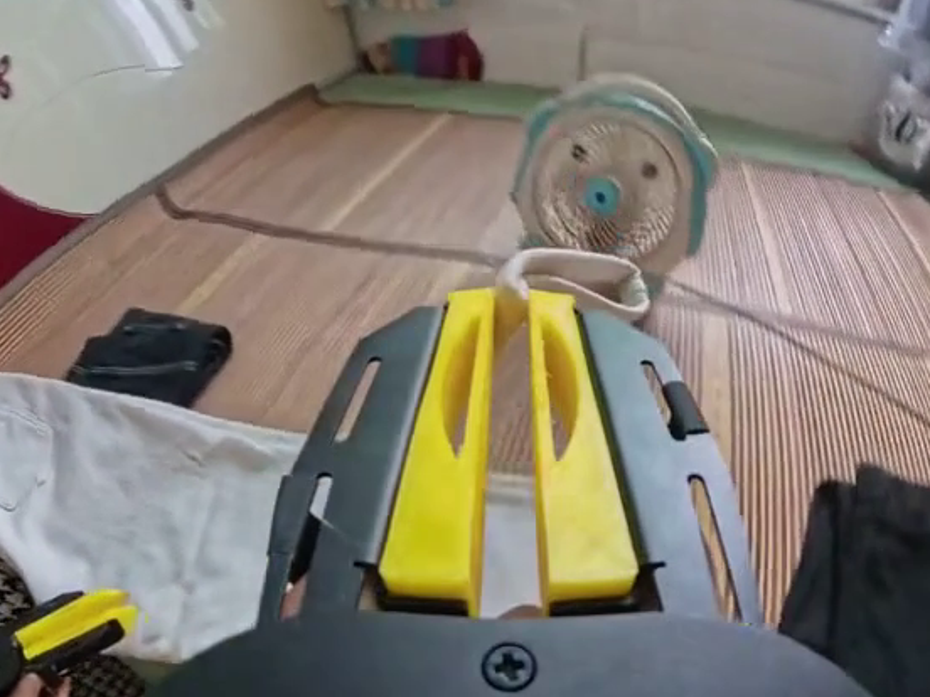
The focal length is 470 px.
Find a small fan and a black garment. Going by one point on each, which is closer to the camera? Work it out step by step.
Small fan: pixel (615, 167), depth ≈ 62.7 cm
Black garment: pixel (902, 583), depth ≈ 34.7 cm
Depths: 34.7 < 62.7
Closer: black garment
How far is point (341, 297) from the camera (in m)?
0.717
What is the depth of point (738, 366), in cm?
62.2
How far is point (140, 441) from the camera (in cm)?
45.0
